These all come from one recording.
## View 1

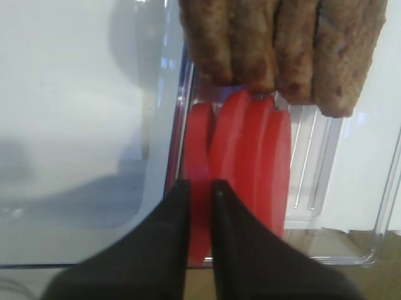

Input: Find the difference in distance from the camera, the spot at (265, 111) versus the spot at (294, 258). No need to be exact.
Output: 79 mm
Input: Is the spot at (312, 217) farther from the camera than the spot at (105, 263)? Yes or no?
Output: yes
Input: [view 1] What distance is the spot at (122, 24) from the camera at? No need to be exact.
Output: 166 mm
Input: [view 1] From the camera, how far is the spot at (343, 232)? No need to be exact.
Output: 244 mm
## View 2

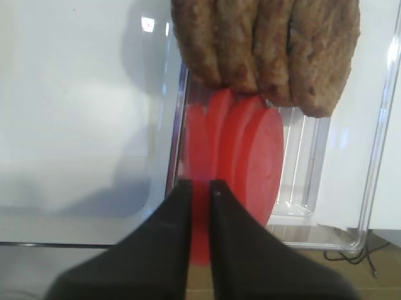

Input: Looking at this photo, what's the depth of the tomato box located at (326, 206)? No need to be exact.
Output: 252 mm
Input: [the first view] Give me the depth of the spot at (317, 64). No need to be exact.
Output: 142 mm
